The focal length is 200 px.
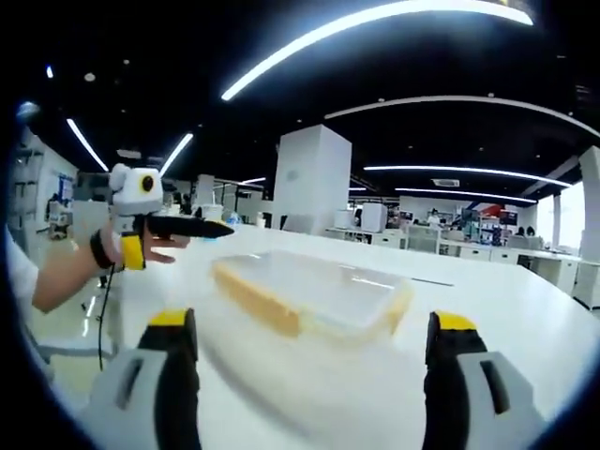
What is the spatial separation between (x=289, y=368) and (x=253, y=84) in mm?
3259

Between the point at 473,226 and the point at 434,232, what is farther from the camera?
the point at 473,226

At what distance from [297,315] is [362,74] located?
9.408 ft

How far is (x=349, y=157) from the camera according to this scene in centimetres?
388.8

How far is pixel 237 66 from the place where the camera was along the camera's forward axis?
6.132 ft

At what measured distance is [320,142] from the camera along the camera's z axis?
3.228m

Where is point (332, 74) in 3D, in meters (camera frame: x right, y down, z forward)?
(0.294, -2.057, 2.056)

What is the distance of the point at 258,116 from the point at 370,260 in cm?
357.3

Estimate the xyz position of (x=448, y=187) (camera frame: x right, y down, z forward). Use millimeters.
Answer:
(3944, -1161, 4562)

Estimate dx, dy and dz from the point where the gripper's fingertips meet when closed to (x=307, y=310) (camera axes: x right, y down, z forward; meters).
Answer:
(-0.013, -0.004, -0.014)

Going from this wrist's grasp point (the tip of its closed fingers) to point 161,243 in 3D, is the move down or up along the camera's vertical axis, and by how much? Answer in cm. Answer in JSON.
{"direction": "up", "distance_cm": 3.2}

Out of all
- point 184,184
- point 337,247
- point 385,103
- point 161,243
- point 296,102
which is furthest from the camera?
point 184,184

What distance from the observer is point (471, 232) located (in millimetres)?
3740

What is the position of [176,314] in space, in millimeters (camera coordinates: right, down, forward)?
(-75, 49, 84)

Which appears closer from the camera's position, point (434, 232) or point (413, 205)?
point (434, 232)

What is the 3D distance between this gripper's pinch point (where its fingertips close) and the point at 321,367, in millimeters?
78

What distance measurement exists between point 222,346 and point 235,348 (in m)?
0.014

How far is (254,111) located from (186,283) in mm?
3609

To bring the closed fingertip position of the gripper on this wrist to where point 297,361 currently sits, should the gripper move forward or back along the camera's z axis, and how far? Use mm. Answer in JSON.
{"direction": "forward", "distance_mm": 30}

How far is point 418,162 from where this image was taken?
413.6 cm

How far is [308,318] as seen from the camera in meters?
0.111

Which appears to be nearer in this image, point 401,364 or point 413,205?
point 401,364

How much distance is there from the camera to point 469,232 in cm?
379.8

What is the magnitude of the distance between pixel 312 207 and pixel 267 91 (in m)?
2.067

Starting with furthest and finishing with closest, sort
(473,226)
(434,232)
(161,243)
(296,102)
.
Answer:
(473,226) → (296,102) → (434,232) → (161,243)

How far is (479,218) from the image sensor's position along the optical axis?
3.662 metres

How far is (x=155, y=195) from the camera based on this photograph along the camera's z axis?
0.704 ft
